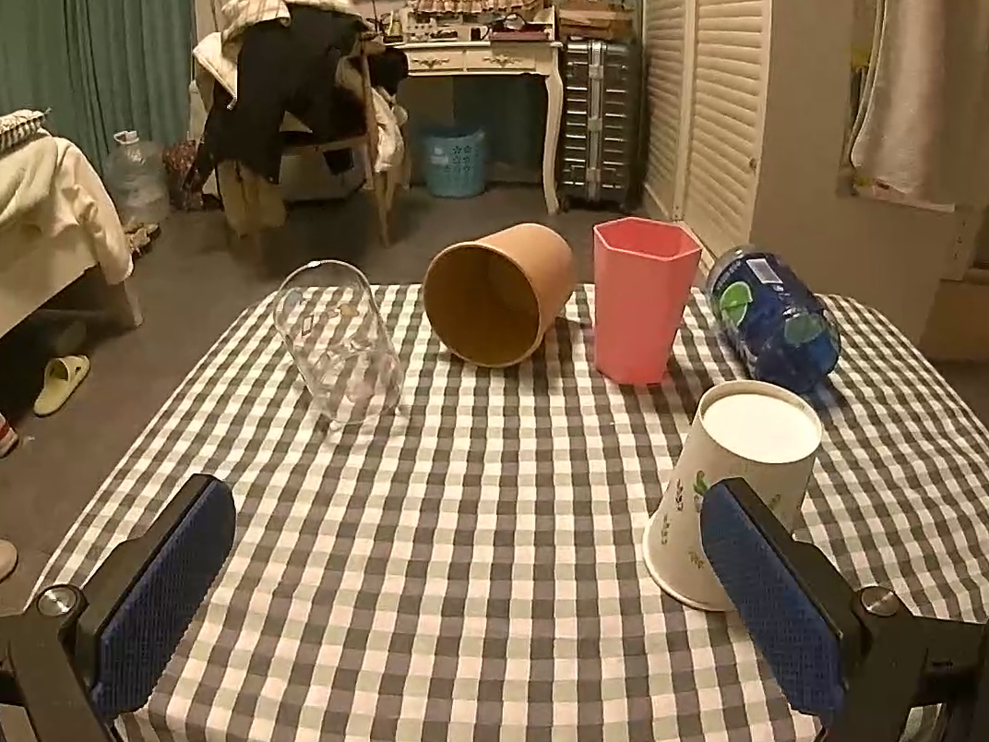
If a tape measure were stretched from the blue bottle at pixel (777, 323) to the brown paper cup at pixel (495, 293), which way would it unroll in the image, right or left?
left

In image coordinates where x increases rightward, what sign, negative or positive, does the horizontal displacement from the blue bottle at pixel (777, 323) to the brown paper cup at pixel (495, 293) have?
negative

